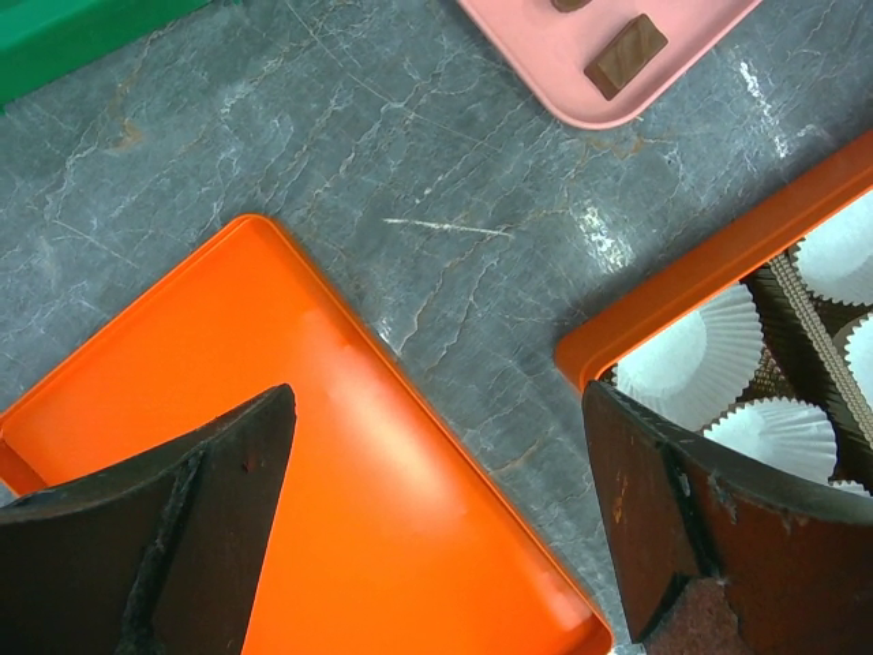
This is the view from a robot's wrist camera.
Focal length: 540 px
How far do I shift left or right to line up with the pink tray near column 547, row 44? -> 2.1in to the right
3in forward along the gripper axis — would that still leave it short of the chocolate near column 619, row 62? -> Yes
The chocolate near column 619, row 62 — left of the gripper or not? -> No
In gripper-forward terms, how far away is the pink tray near column 547, row 44 from the tips? -> 7.7in
How far off is the orange tray near column 398, row 553 from the hand's fingertips? -> 7.8in
